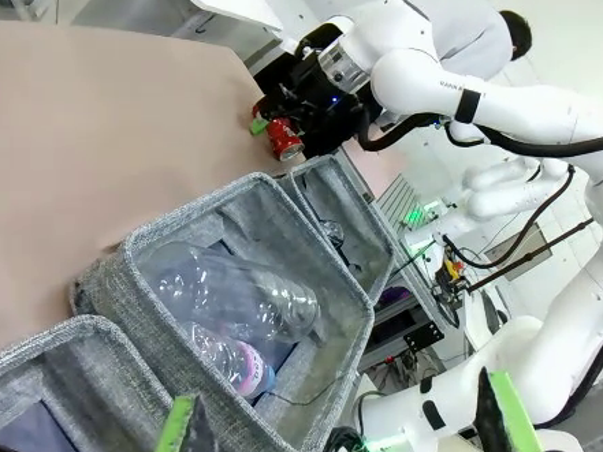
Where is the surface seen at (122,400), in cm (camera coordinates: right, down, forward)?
(-12.0, 11.4, 30.1)

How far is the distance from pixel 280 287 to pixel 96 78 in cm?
34.7

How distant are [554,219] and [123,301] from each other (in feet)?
9.873

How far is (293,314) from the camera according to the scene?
60.3cm

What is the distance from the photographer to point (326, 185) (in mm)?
899

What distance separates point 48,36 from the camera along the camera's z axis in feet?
1.694

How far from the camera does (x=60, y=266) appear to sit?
38.1 cm

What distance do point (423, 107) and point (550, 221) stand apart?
2588mm

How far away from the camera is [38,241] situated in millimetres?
375

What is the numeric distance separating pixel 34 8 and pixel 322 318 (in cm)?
189.9

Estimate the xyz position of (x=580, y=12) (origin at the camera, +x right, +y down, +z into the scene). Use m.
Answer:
(1.663, -1.326, 2.487)

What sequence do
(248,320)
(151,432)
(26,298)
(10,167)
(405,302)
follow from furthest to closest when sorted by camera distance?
(405,302)
(248,320)
(10,167)
(26,298)
(151,432)

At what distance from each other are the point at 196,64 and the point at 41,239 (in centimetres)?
52.7

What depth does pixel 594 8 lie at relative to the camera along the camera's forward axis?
2.435 m

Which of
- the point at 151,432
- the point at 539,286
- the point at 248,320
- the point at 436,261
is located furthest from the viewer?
the point at 539,286

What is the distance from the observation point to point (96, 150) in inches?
19.54

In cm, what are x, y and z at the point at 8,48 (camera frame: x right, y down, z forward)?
(-31.5, -19.7, 44.9)

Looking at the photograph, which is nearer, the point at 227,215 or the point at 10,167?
the point at 10,167

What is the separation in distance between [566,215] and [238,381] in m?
2.931

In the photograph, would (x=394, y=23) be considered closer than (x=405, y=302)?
Yes

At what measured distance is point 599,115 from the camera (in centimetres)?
55.2

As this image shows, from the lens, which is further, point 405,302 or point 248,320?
point 405,302

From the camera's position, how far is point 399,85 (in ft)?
2.146
